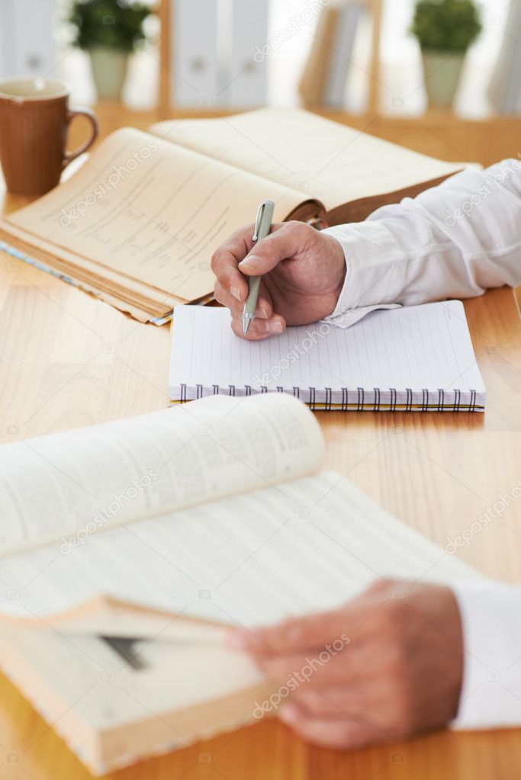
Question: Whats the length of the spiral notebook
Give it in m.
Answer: Roughly 0.214 metres.

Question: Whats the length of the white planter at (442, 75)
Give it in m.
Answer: Roughly 0.084 metres.

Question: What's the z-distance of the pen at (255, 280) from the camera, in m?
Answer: 1.067 metres.

